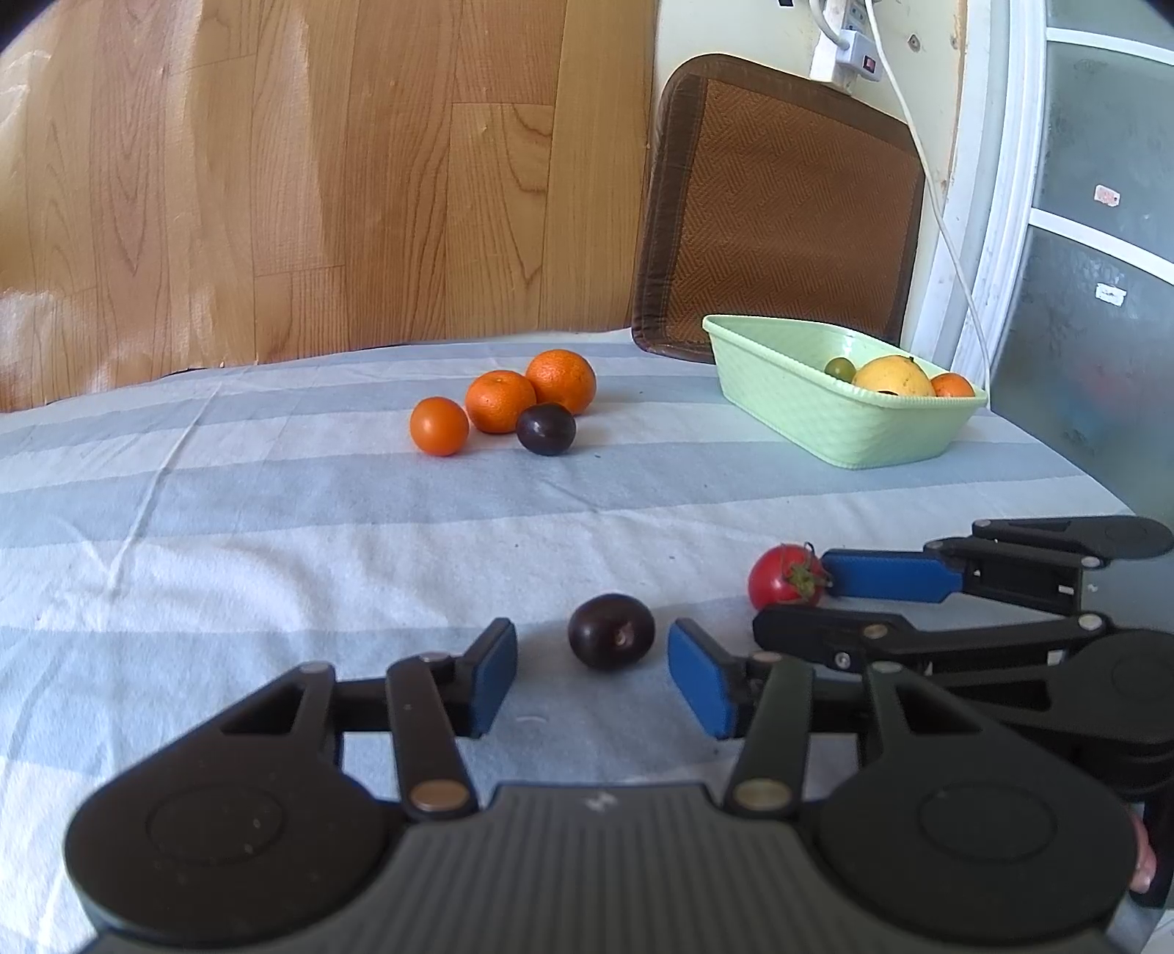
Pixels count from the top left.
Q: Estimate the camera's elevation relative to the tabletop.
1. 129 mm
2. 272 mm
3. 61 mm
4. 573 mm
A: 1
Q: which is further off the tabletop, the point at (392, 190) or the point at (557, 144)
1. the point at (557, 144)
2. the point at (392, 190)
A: 1
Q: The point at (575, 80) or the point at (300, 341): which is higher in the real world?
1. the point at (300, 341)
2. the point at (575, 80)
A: 2
